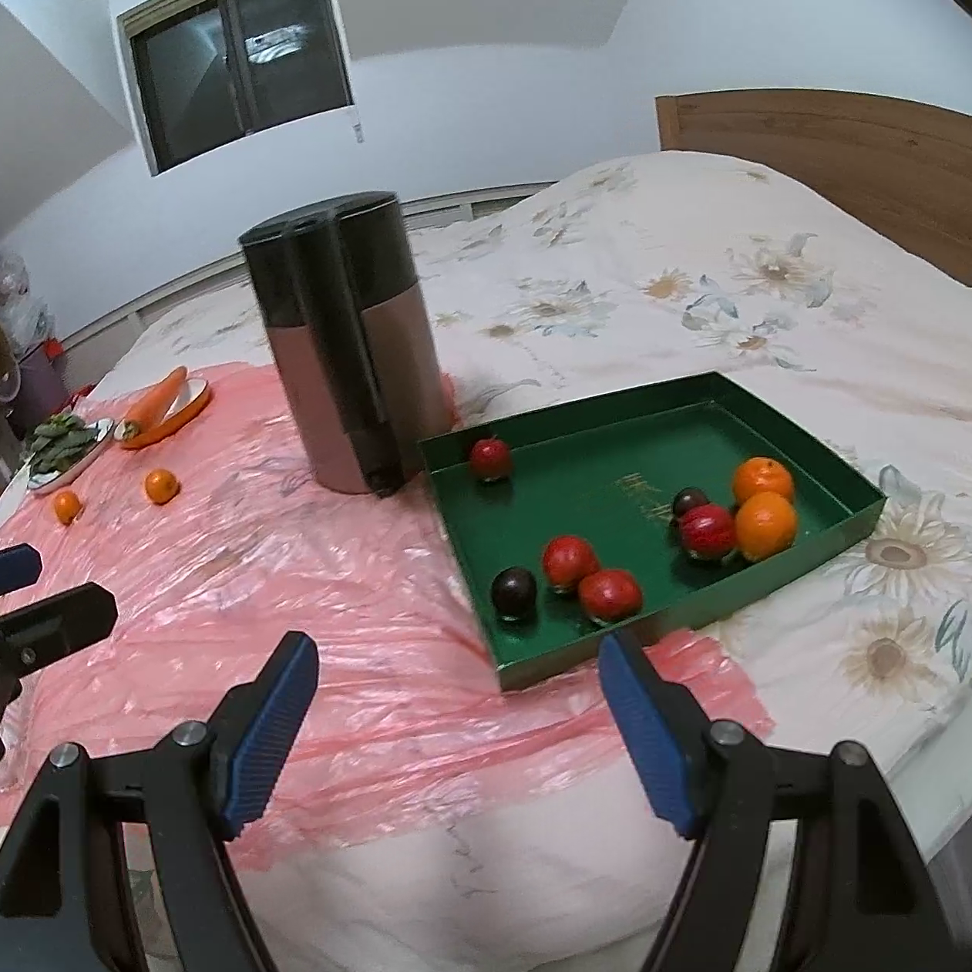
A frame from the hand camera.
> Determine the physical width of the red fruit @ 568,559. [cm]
3.0 cm
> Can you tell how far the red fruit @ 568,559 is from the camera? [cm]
25.3 cm
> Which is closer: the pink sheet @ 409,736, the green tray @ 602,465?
the pink sheet
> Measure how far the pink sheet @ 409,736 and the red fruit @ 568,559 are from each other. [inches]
4.9 in
